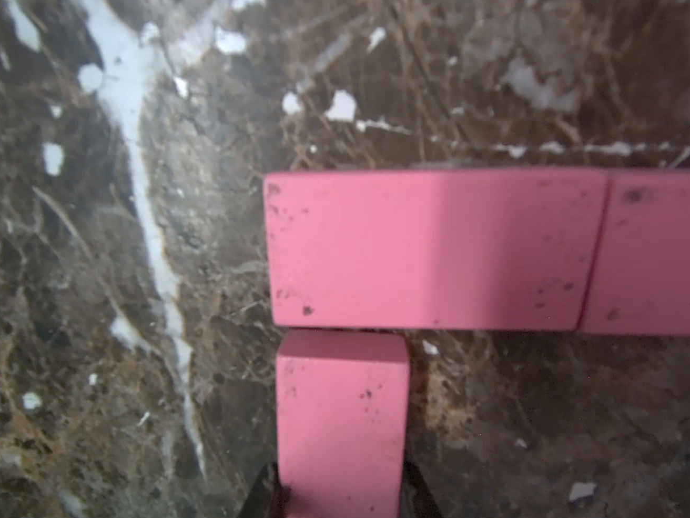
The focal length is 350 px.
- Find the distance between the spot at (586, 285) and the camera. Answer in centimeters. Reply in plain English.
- The spot at (586, 285) has a depth from the camera of 6.9 cm.
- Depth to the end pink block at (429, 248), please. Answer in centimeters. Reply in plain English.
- By my estimate, the end pink block at (429, 248) is 6.7 cm from the camera.
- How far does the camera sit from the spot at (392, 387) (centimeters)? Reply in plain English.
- By my estimate, the spot at (392, 387) is 7.6 cm from the camera.
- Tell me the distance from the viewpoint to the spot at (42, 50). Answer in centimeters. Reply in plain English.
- The depth at the spot at (42, 50) is 7.3 cm.
